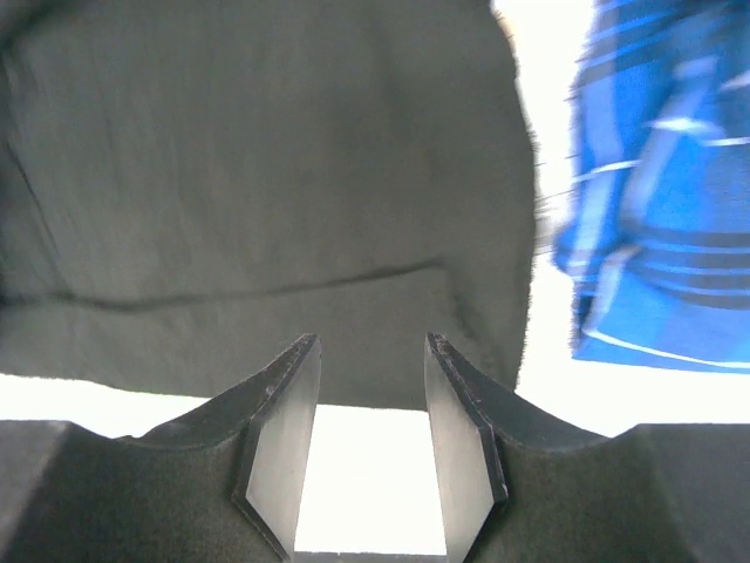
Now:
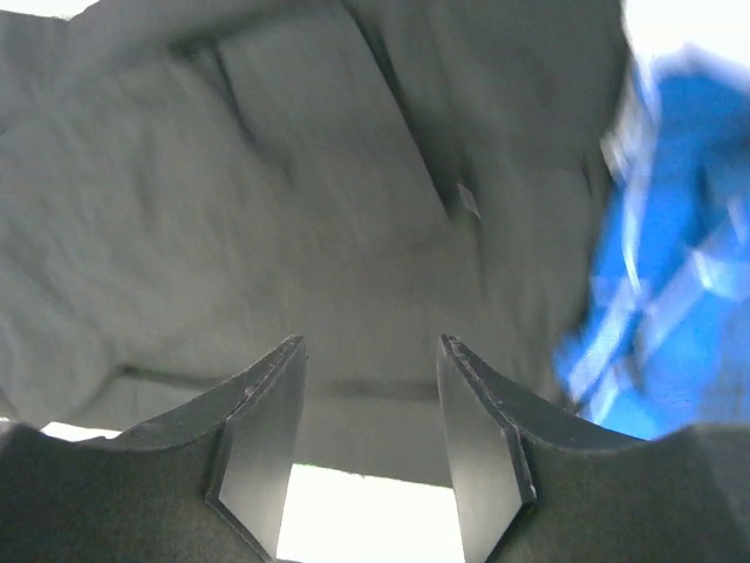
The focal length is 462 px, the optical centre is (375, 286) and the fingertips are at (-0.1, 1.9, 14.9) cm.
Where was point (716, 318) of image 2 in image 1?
[696, 161]
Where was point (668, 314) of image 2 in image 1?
[653, 164]
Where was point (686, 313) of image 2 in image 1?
[668, 158]
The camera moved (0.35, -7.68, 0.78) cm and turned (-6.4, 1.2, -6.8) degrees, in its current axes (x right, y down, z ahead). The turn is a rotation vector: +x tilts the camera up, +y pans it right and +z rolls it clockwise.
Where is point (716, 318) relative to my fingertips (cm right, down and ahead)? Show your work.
Match in image 1: (696, 161)
Lens distortion: small
Without the rotation = (696, 161) rotated by (6.4, -1.2, 6.8) degrees = (708, 146)
Disparity in y = 146 − 318 = -172 px
Pixels from centre = 146 − 286 = -140 px
Depth = (focal length × move down − pixels from centre × move ahead) ÷ disparity = (462 × (-7.68) − (-140) × 0.78) ÷ (-172) = (-3548.16 − (-109.2)) ÷ (-172) = -3438.96 ÷ (-172) = 20.0 cm
Right of the camera ≈ 15.0 cm
Down from the camera ≈ 1.4 cm
From the fingertips = (right, down, depth) − fingertips = (15.0, 1.4, 20.0) − (-0.1, 1.9, 14.9) = (15.1, -0.5, 5.1) cm
Between the fingers? no
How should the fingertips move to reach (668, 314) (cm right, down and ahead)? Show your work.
Match in image 1: (653, 164)
Lens distortion: small
Without the rotation = (653, 164) rotated by (6.4, -1.2, 6.8) degrees = (664, 143)
Disparity in y = 143 − 314 = -171 px
Pixels from centre = 143 − 286 = -143 px
Depth = (focal length × move down − pixels from centre × move ahead) ÷ disparity = (462 × (-7.68) − (-143) × 0.78) ÷ (-171) = (-3548.16 − (-111.54)) ÷ (-171) = -3436.62 ÷ (-171) = 20.1 cm
Right of the camera ≈ 12.9 cm
Down from the camera ≈ 1.2 cm
From the fingertips = (right, down, depth) − fingertips = (12.9, 1.2, 20.1) − (-0.1, 1.9, 14.9) = (13.0, -0.7, 5.2) cm
Between the fingers? no
